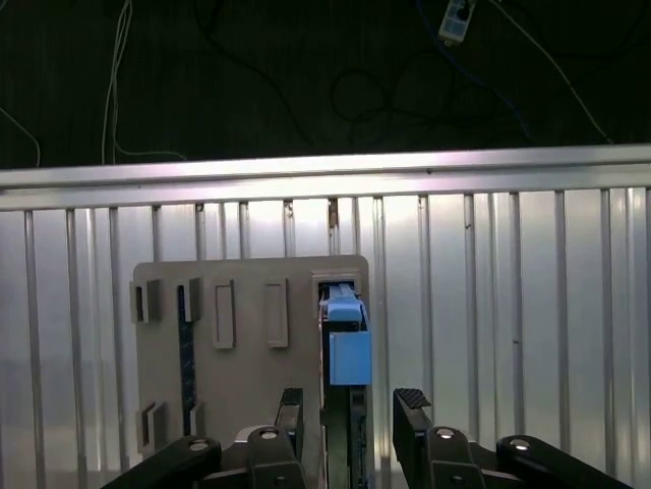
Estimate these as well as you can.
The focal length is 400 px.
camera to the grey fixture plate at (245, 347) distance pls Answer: around 34.9 centimetres
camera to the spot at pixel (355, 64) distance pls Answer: around 117.3 centimetres
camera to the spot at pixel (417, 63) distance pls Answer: around 116.7 centimetres
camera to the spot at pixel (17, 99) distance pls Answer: around 121.5 centimetres
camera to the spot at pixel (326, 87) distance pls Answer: around 117.7 centimetres
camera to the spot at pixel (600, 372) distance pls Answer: around 35.1 centimetres
